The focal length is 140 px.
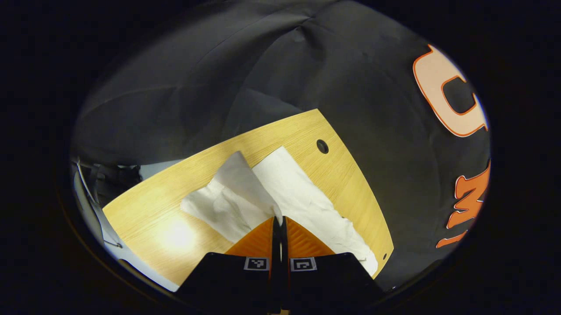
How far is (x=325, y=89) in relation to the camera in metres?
0.46

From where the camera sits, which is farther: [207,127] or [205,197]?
[207,127]

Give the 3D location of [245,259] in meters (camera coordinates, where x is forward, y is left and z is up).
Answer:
(0.061, 0.020, -0.066)

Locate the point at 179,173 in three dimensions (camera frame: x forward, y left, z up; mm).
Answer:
(229, 203, -30)

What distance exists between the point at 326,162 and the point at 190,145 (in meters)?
0.68

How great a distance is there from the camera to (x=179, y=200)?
0.21m

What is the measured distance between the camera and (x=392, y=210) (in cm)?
47.5

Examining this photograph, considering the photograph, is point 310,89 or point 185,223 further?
point 310,89

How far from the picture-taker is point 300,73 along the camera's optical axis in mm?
422

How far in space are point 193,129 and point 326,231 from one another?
70.4cm

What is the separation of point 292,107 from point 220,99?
0.31 m

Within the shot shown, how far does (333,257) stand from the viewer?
0.06 meters

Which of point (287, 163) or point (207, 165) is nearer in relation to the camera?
point (207, 165)

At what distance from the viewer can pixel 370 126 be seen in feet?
1.36

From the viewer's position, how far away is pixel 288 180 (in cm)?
35.8

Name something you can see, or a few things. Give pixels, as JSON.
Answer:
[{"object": "wooden table", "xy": [144, 218]}]

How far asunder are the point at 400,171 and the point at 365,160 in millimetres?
164

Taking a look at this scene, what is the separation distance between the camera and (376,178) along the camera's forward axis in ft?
1.64
